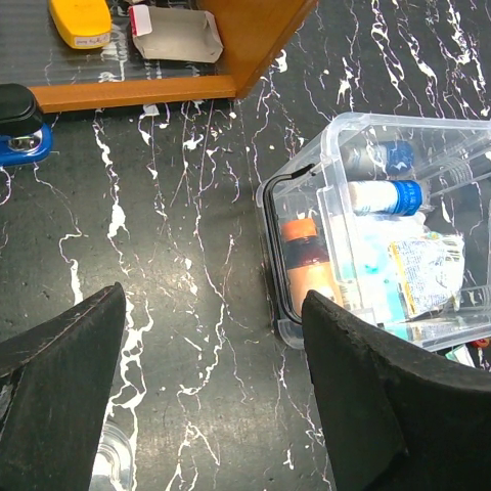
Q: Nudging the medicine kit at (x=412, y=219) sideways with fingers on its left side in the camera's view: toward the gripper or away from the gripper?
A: away from the gripper
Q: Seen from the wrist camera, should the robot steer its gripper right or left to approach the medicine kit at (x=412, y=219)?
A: right
